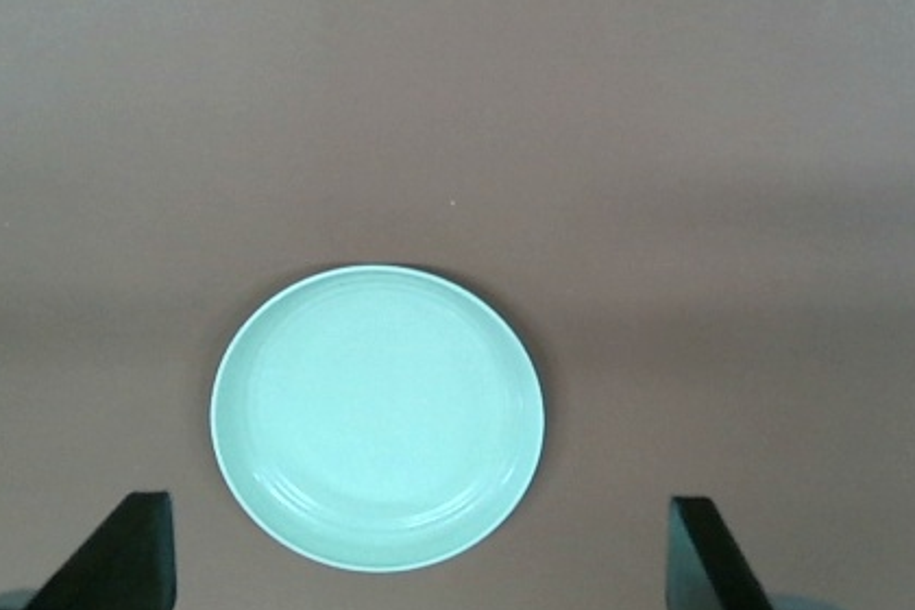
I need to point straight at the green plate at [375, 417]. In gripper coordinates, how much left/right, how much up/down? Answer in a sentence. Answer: The in-plane displacement from the gripper axis to the green plate at [375, 417] amounts to 53 millimeters to the left and 111 millimeters down.
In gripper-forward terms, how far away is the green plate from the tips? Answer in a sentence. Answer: Ignoring sideways offset, the green plate is ahead of the fingertips along the gripper's pointing direction by 350 millimeters.
